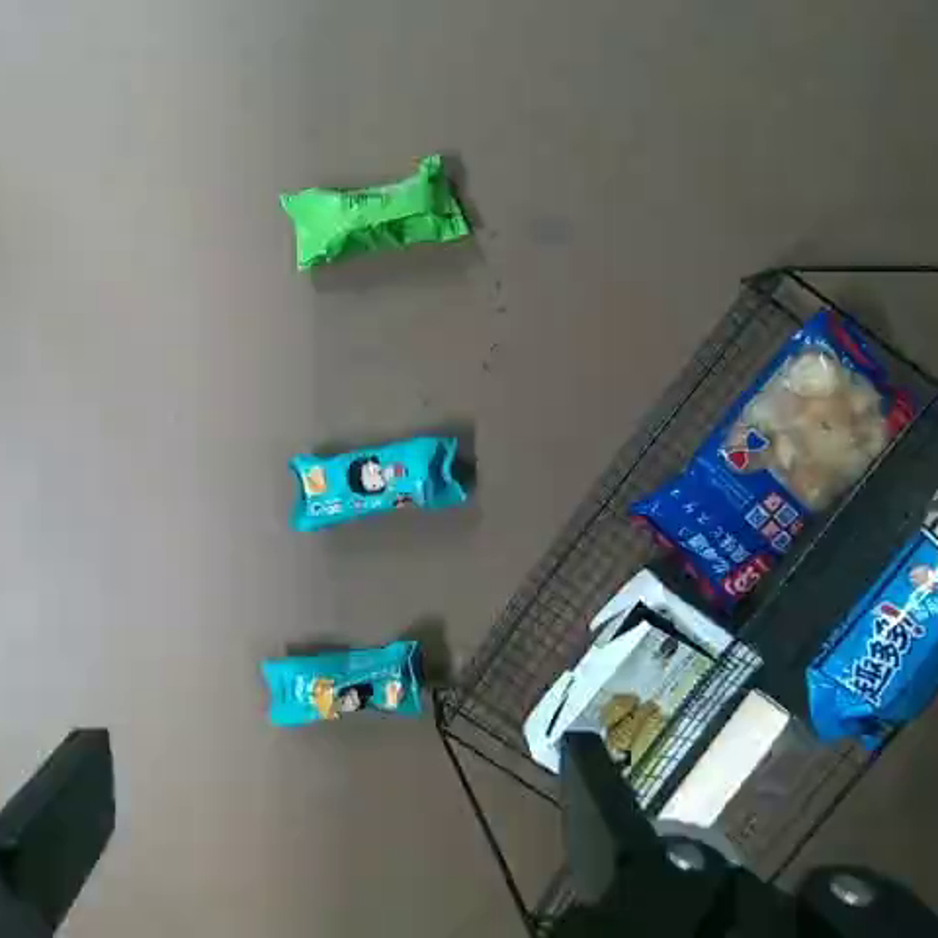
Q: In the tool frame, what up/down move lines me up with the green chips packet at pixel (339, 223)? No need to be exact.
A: The up/down move of the end effector in its own frame that lines it up with the green chips packet at pixel (339, 223) is 7in up.
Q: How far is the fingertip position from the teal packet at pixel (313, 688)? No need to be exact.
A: Measured from the fingertips, the teal packet at pixel (313, 688) is 17in away.
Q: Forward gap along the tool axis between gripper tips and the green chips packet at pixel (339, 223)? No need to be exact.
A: For the fingertips to be even with the green chips packet at pixel (339, 223), the arm must advance 15in.
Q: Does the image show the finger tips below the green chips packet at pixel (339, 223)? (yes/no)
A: Yes.
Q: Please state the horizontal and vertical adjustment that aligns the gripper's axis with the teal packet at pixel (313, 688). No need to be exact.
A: The in-plane displacement from the gripper axis to the teal packet at pixel (313, 688) amounts to 2in left and 6in down.
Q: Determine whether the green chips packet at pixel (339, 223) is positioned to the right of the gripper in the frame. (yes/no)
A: no
